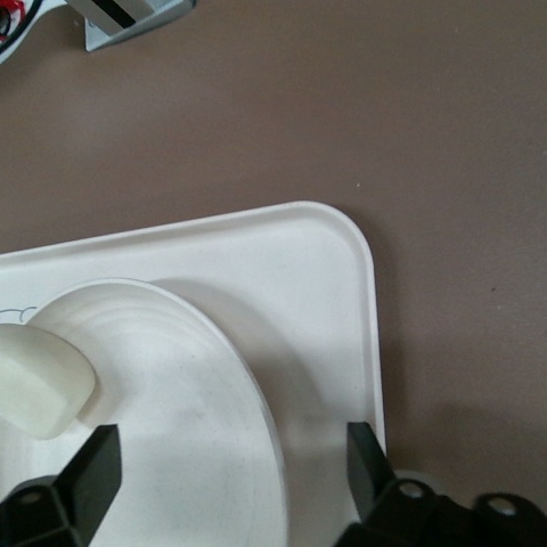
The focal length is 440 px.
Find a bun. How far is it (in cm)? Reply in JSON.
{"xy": [26, 383], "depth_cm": 20.7}
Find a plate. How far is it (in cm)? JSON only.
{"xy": [180, 400], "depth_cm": 21.4}
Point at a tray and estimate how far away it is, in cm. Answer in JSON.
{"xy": [317, 285], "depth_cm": 19.8}
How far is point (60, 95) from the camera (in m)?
0.30
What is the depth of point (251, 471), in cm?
19.2
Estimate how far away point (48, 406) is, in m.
0.21
